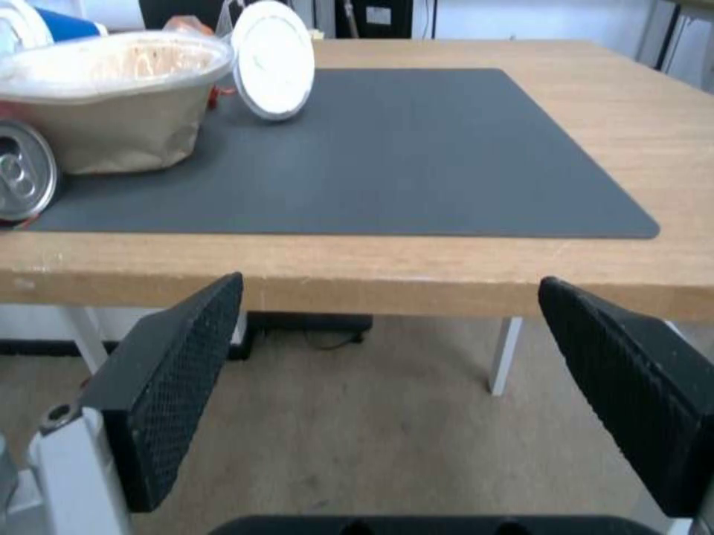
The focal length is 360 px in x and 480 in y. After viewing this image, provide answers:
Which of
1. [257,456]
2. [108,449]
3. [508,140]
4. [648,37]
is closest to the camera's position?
[108,449]

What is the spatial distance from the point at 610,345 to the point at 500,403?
1075 millimetres

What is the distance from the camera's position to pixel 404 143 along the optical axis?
349 mm

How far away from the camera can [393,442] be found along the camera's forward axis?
985 millimetres

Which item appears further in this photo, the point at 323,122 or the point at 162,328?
the point at 323,122

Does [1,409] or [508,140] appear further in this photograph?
[1,409]

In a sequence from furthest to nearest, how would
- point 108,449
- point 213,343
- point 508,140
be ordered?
point 508,140, point 213,343, point 108,449

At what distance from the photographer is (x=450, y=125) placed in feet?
1.244

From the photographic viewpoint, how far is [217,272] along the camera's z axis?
0.217 meters

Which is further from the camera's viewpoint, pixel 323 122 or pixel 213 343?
pixel 323 122

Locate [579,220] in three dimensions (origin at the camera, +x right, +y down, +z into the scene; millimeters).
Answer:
(149, -25, 242)

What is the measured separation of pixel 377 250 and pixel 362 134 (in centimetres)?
17.2

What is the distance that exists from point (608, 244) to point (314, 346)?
3.487 feet

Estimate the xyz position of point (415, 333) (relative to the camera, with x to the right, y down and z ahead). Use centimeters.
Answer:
(19.9, 16.7, 126.0)

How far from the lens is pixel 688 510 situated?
0.073 meters

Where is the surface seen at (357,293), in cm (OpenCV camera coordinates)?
(-0.1, 1.1, 21.0)

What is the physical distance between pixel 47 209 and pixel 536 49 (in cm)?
74.5

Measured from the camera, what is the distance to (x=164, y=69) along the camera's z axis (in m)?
0.345

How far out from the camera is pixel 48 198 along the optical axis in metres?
0.264

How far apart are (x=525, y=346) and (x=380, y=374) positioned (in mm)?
500

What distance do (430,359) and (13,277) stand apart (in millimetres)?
1080

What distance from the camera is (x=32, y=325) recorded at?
3.712 ft

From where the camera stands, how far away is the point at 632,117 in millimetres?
388
